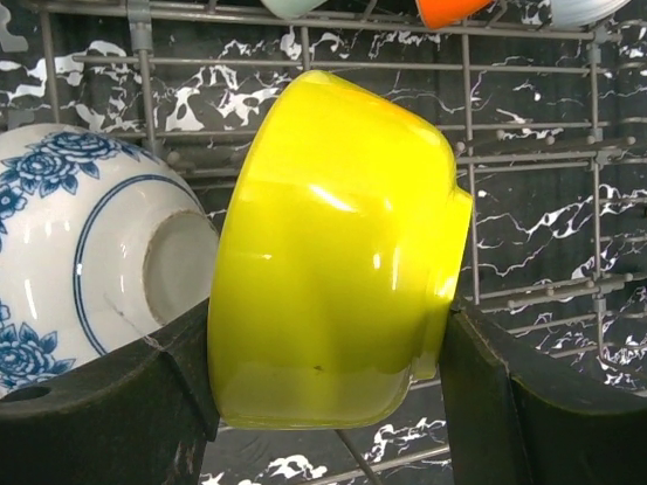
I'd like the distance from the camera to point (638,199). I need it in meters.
0.43 m
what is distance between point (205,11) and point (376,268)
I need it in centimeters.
23 cm
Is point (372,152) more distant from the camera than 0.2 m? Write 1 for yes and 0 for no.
0
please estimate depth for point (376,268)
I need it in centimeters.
11 cm
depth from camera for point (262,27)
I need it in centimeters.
32 cm
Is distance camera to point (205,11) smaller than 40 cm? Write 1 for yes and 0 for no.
1
